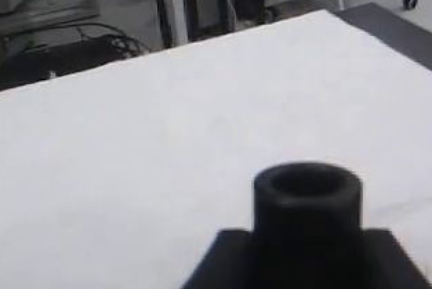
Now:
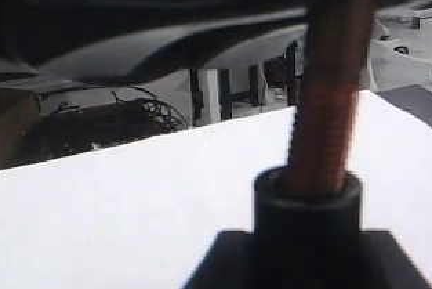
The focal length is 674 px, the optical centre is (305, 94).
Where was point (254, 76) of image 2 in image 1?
[223, 7]
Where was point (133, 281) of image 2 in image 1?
[88, 198]
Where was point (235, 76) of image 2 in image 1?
[204, 8]
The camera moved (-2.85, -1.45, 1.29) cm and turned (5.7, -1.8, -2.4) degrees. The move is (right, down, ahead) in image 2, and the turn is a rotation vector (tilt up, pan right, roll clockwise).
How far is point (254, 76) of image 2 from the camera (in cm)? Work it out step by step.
Same point in image 1: (223, 7)
Lens distortion: small
With the camera's turn undone = (223, 7) rotated by (-5.7, 1.8, 2.4) degrees = (247, 72)
Shift in x = 247 - 254 = -7 px, too small to triangulate
Depth by eye ≈ 279.4 cm
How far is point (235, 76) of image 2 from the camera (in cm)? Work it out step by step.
Same point in image 1: (204, 8)
Lens distortion: small
With the camera's turn undone = (204, 8) rotated by (-5.7, 1.8, 2.4) degrees = (229, 72)
Shift in x = 229 - 235 = -6 px, too small to triangulate
Depth by eye ≈ 281.8 cm
